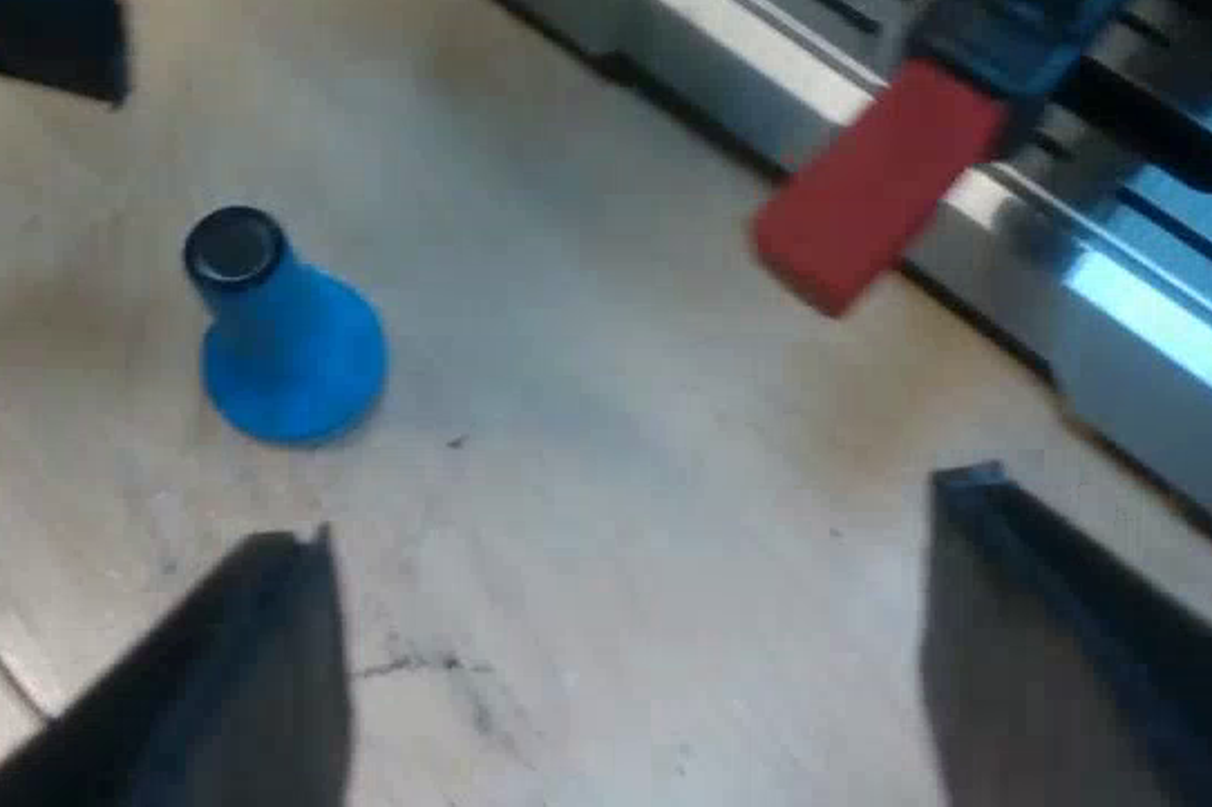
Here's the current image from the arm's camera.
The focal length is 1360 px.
The estimated width of the blue tamper is 4.6 cm.
The blue tamper sits 35.0 cm from the camera.
